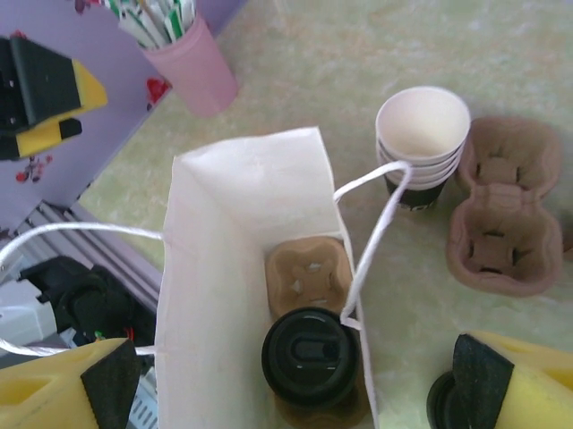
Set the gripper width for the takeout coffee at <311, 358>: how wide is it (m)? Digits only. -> 0.083
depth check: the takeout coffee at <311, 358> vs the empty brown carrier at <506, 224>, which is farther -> empty brown carrier
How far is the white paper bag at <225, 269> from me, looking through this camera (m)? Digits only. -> 0.321
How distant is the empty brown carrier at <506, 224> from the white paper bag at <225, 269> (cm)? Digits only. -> 32.1
